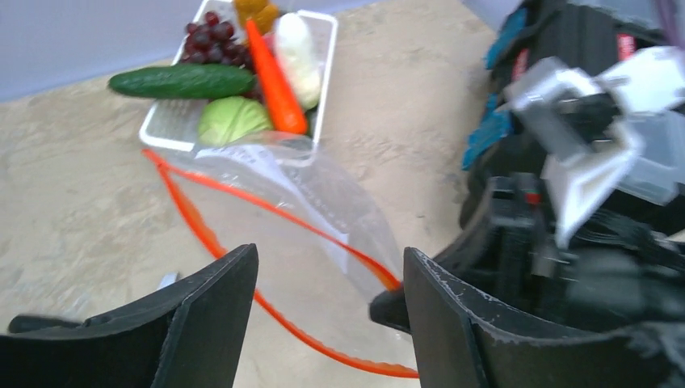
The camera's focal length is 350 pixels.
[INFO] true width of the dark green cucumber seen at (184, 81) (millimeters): 41
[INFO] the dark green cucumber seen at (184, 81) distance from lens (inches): 16.4
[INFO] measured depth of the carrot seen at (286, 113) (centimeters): 45.8
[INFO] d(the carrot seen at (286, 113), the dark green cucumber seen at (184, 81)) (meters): 0.126
